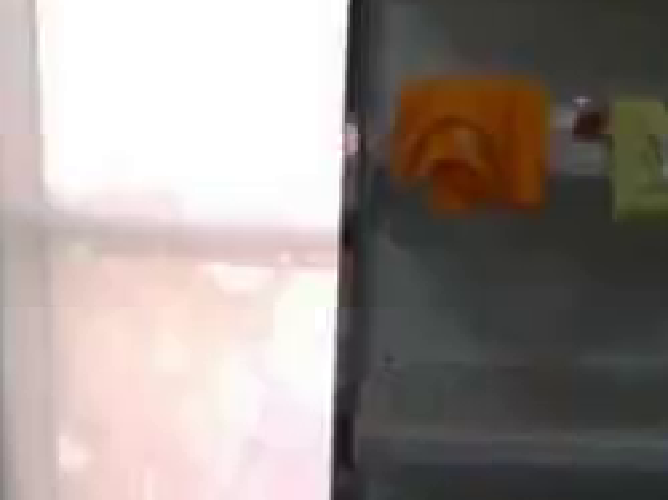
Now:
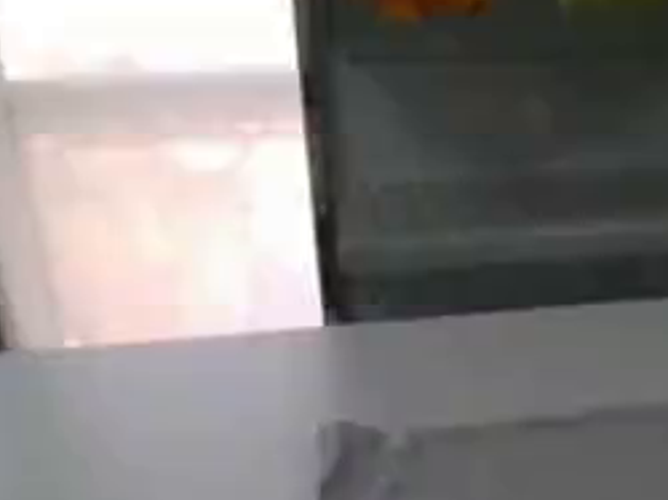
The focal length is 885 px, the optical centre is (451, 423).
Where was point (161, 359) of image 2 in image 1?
out of view
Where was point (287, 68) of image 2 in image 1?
[327, 228]
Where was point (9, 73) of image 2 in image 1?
[49, 200]
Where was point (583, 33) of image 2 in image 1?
[629, 234]
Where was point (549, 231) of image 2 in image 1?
[580, 437]
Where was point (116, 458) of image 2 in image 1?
out of view
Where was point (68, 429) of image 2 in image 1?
out of view
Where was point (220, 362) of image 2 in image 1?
out of view
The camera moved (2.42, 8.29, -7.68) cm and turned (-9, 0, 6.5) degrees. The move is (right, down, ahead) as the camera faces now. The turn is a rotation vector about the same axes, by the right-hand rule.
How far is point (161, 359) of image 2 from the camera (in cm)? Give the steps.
Same point in image 1: out of view, so can't triangulate
Depth ≈ 60.0 cm
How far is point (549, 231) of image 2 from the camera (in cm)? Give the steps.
Same point in image 1: (580, 437)
Lens distortion: small
Without the rotation = (580, 437) rotated by (9, 0, -6.5) degrees = (574, 282)
Parallax in y = 282 - 231 = 51 px
Pixels from centre = 282 - 423 = -141 px
Depth = (focal length · move down - pixels from centre · move ahead) / parallax = (885 · 8.29 - (-141) · (-7.68)) / 51 = (7336.65 - 1082.88) / 51 = 6253.77 / 51 = 122.6 cm
